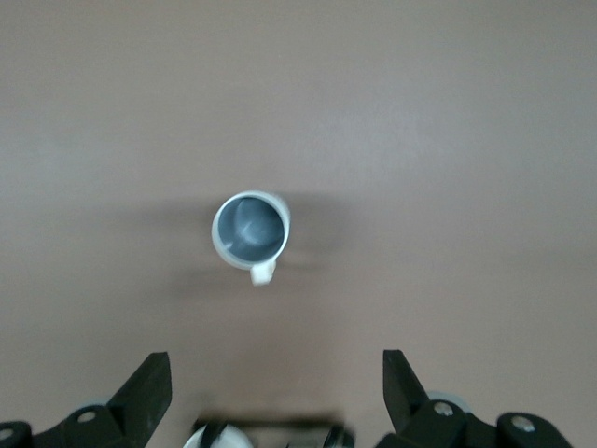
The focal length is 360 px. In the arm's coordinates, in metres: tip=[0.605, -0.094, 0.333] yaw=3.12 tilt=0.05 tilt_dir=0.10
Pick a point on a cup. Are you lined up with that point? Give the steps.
Cup: pixel (252, 223)
Going straight down, the gripper lands at: (302, 239)
Error right in the picture ~ -0.067 m
Error up in the picture ~ 0.024 m
Picture right, in the arm's axes = (cos(yaw), sin(yaw)) = (cos(3.12), sin(3.12)) = (-1.000, 0.022)
Picture up, in the arm's axes = (-sin(yaw), cos(yaw)) = (-0.022, -1.000)
Move = error right * picture right + error up * picture up = -0.067 * (-1.000, 0.022) + 0.024 * (-0.022, -1.000) = (0.066, -0.025) m
Goal = tip + move = (0.605, -0.094) + (0.066, -0.025) = (0.671, -0.119) m
Length of the move = sqrt(0.066**2 + (-0.025)**2) = 0.071 m
Lined up (within 0.02 m)? 0.071 >= 0.02, so no
